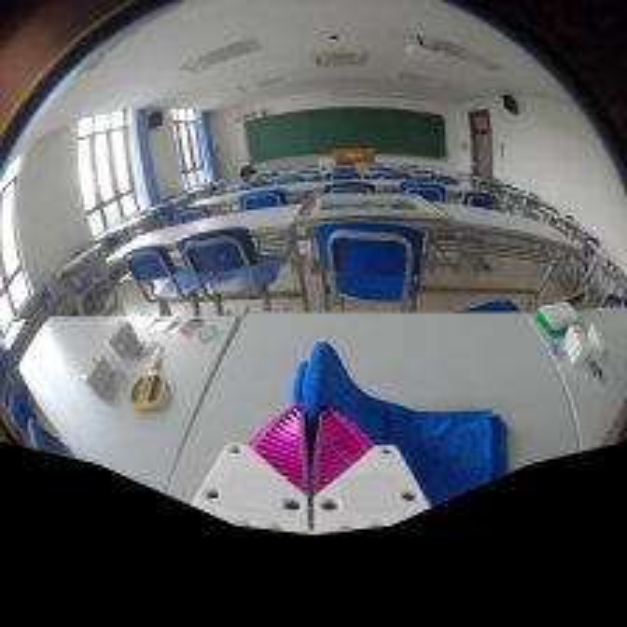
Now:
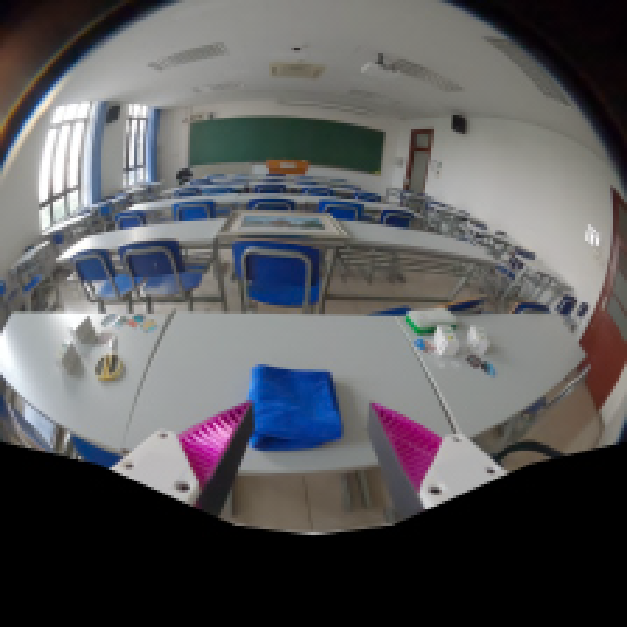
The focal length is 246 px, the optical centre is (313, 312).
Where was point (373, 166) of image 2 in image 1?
[439, 152]
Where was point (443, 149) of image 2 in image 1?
[503, 131]
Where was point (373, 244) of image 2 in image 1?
[472, 227]
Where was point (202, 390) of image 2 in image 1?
hidden
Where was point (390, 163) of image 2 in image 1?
[454, 148]
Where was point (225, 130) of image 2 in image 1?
[282, 125]
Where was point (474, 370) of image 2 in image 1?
[594, 380]
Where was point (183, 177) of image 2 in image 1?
[247, 174]
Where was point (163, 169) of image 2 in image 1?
[224, 168]
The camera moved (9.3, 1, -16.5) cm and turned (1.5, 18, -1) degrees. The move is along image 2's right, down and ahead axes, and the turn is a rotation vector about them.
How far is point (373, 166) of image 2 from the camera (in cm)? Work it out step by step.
In image 1: (439, 152)
Lens distortion: too large to triangulate
Estimated depth ≈ 645.2 cm
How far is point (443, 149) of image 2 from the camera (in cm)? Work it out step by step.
In image 1: (503, 131)
Lens distortion: too large to triangulate
Estimated depth ≈ 420.9 cm
